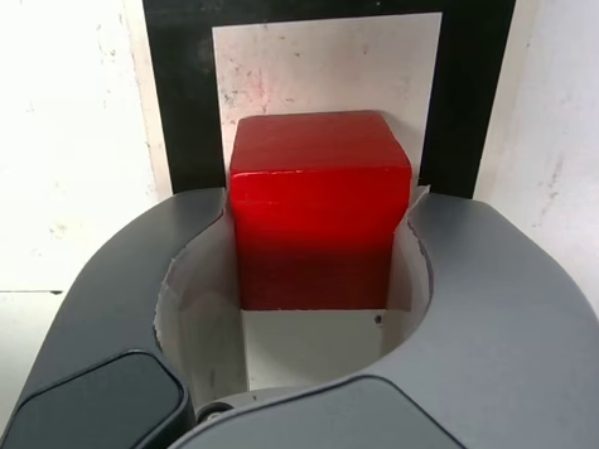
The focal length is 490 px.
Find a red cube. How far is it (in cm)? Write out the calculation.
Position in the image: (319, 182)
Opposite edges: (233, 212), (405, 209)
Apparent size = √((405 − 233)² + (212 − 209)²) = 172 px
Physical size ≈ 3.8 cm
Depth = focal length × physical size / apparent size = 490 × 3.8 / 172 = 10.8 cm
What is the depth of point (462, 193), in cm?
15.7
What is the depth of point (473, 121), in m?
0.144
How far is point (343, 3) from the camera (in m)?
0.129
